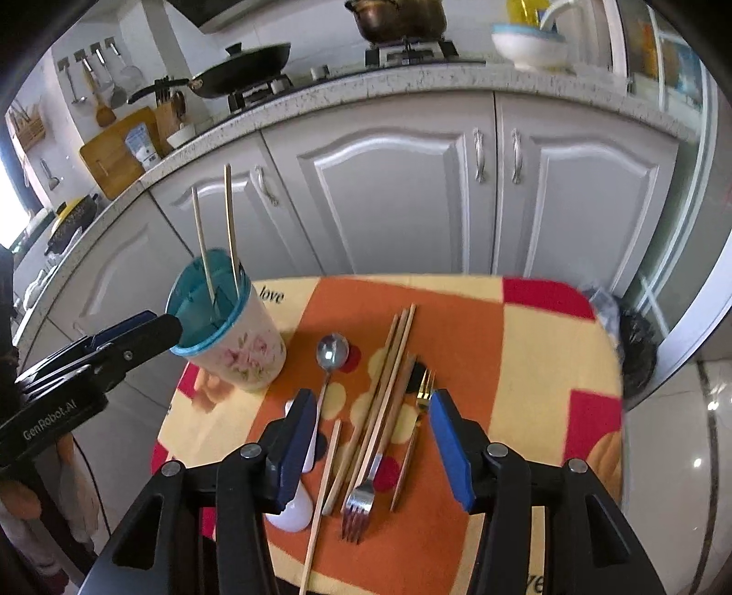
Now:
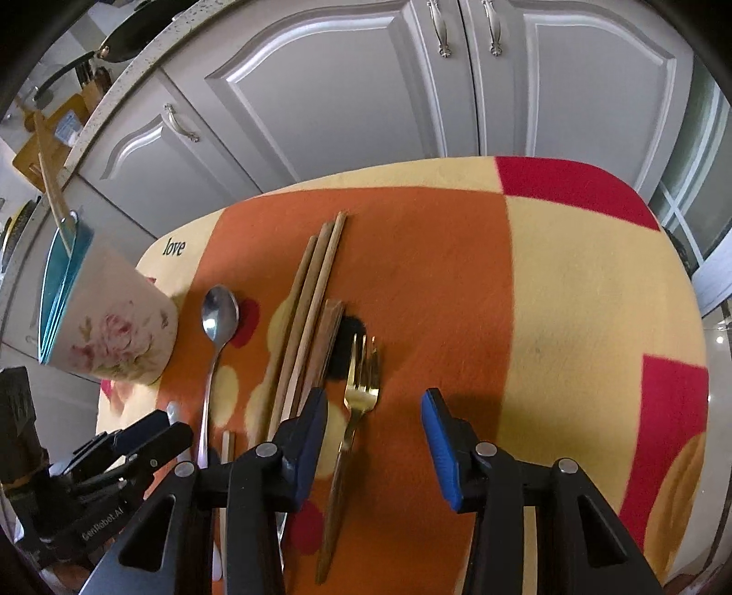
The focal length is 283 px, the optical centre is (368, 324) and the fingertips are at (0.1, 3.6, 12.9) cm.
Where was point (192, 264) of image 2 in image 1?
[296, 313]
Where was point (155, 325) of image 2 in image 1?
[277, 350]
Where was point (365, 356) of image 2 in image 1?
[428, 381]
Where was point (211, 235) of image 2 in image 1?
[311, 296]
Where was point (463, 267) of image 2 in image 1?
[477, 343]
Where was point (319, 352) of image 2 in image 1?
[402, 380]
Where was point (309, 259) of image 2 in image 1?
[396, 328]
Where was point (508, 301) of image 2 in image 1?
[499, 364]
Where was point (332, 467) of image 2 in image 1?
[409, 436]
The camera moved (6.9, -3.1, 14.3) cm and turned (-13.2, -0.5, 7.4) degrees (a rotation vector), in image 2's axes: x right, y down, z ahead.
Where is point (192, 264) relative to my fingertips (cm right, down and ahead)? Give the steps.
Same point in image 1: (296, 313)
Lens distortion: too large to triangulate
Depth ≈ 23.9 cm
Right of the camera ≈ -17.6 cm
Down from the camera ≈ -6.0 cm
Offset = (right, down, depth) − fingertips = (-17.6, -6.0, 23.9) − (0.1, 3.6, 12.9) = (-17.7, -9.6, 11.0) cm
Would the fingertips close on that exact spot? no
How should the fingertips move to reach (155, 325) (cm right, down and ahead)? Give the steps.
Same point in image 1: (277, 350)
Lens distortion: too large to triangulate
Depth ≈ 18.5 cm
Right of the camera ≈ -17.6 cm
Down from the camera ≈ 0.1 cm
Offset = (right, down, depth) − fingertips = (-17.6, 0.1, 18.5) − (0.1, 3.6, 12.9) = (-17.7, -3.5, 5.6) cm
Would the fingertips close on that exact spot? no
